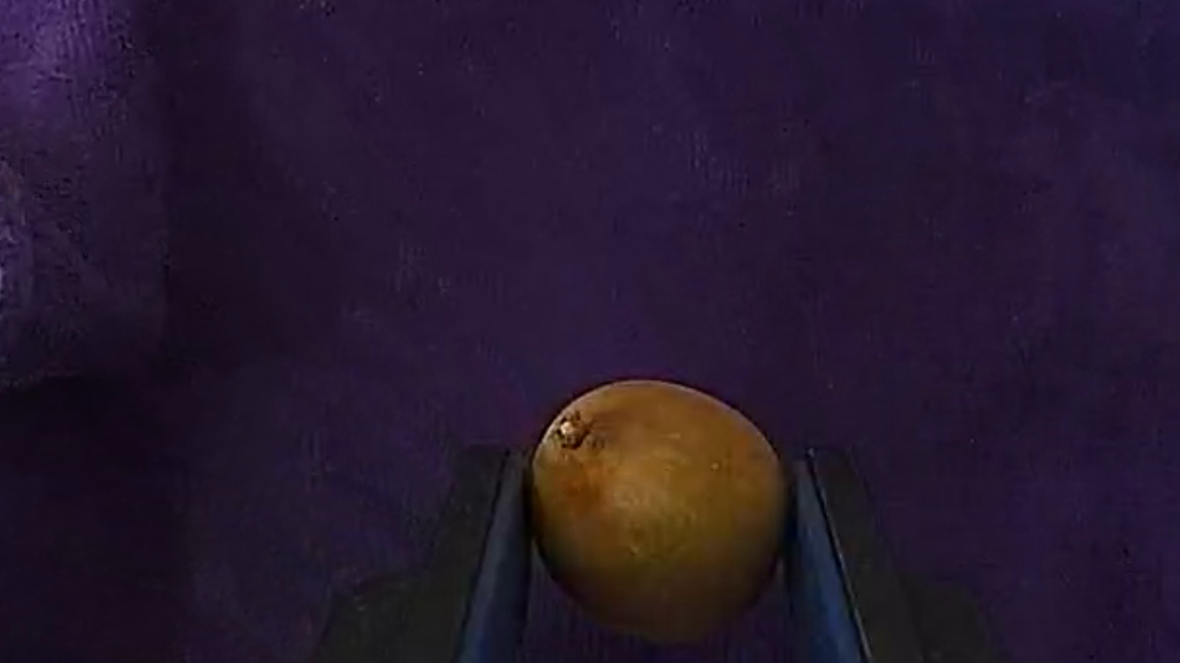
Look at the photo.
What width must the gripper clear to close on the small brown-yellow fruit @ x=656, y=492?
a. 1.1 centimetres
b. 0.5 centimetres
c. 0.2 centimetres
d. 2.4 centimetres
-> d. 2.4 centimetres
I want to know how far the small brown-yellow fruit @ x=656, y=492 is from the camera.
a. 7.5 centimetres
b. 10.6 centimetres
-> b. 10.6 centimetres
